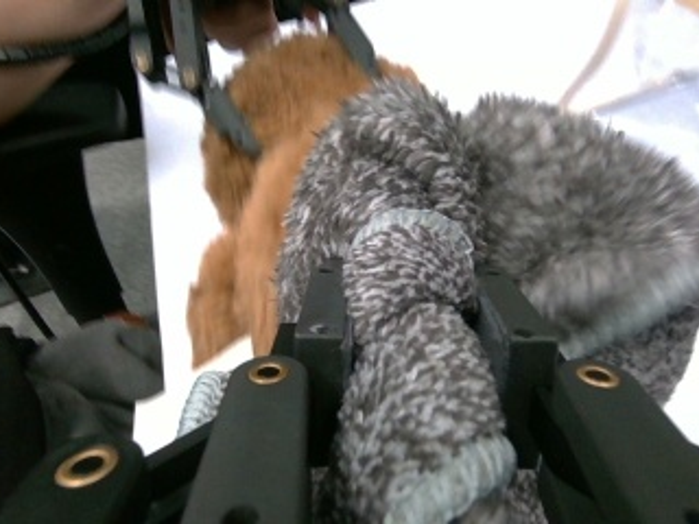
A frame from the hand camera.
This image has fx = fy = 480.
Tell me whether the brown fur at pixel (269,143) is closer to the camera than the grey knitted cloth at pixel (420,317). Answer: no
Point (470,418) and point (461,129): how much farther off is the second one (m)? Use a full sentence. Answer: The distance from the camera to point (461,129) minus the distance to point (470,418) comes out to 0.054 m.
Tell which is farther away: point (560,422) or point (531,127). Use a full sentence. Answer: From the camera's viewpoint, the farther of point (560,422) and point (531,127) is point (531,127).
